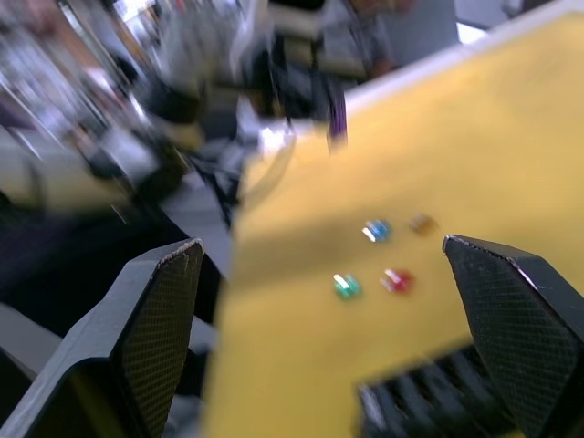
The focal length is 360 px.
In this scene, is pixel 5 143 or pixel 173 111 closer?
pixel 5 143

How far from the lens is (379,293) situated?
12.33 inches

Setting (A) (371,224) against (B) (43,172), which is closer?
(B) (43,172)

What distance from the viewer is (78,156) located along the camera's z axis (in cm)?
32.4

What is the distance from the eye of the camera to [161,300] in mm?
73

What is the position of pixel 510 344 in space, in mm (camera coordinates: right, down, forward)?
(46, 26, 74)

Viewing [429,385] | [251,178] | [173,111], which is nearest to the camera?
[429,385]

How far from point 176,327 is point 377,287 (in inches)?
10.27

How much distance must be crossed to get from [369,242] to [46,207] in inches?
11.73

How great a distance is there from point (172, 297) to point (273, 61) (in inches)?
8.79

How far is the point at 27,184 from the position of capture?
11.41 inches

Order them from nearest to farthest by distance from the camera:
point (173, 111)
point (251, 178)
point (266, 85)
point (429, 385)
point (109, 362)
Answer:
point (109, 362)
point (429, 385)
point (266, 85)
point (173, 111)
point (251, 178)

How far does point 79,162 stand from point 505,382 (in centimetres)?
35.4

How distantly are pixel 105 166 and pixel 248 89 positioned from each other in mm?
164

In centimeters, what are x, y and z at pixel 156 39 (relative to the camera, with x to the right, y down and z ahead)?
(-12.2, -16.0, 31.7)

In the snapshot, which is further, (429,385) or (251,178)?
(251,178)

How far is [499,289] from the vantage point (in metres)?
0.078

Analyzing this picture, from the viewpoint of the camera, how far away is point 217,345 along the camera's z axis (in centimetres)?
34.6

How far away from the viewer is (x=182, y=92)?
333 millimetres

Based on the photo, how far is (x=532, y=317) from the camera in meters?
0.067

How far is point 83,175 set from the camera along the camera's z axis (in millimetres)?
322

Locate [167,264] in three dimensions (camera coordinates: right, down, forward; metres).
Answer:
(-0.027, 0.010, 0.078)

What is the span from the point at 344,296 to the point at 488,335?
0.246 m
